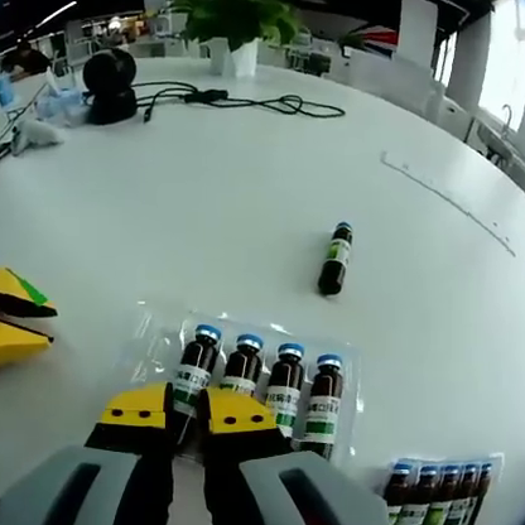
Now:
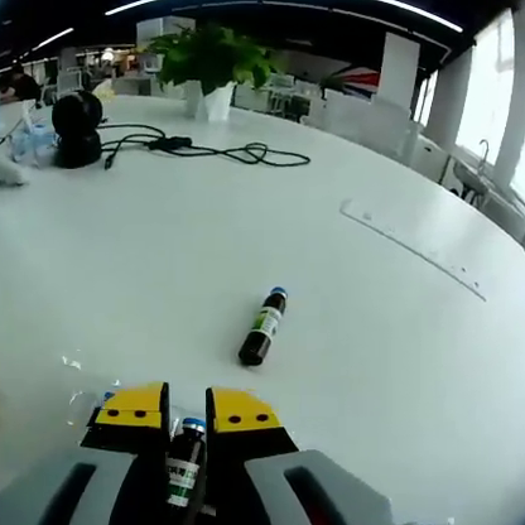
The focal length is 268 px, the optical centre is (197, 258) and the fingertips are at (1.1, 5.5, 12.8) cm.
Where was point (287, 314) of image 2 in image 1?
[354, 247]
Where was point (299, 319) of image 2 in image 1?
[363, 253]
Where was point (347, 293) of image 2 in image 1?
[400, 233]
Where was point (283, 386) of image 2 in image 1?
[358, 314]
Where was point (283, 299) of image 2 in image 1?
[349, 233]
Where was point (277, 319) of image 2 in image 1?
[348, 250]
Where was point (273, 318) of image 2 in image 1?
[344, 249]
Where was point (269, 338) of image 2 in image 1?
[344, 267]
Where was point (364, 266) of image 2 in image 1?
[409, 211]
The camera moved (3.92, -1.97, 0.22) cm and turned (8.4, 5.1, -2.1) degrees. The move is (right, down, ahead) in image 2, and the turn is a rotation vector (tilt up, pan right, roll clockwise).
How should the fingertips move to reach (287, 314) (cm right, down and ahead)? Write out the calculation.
Match in image 1: (354, 247)
Lens distortion: too large to triangulate
Estimated depth ≈ 21.1 cm
Right of the camera ≈ 7.6 cm
Down from the camera ≈ 4.7 cm
Offset = (right, down, depth) − fingertips = (7.6, 4.7, 21.1) − (1.1, 5.5, 12.8) = (6.5, -0.8, 8.3) cm
Is that point where the fingertips would close? no
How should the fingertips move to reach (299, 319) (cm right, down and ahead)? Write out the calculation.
Match in image 1: (363, 253)
Lens distortion: too large to triangulate
Estimated depth ≈ 20.7 cm
Right of the camera ≈ 8.5 cm
Down from the camera ≈ 5.1 cm
Offset = (right, down, depth) − fingertips = (8.5, 5.1, 20.7) − (1.1, 5.5, 12.8) = (7.4, -0.4, 7.9) cm
Is that point where the fingertips would close? no
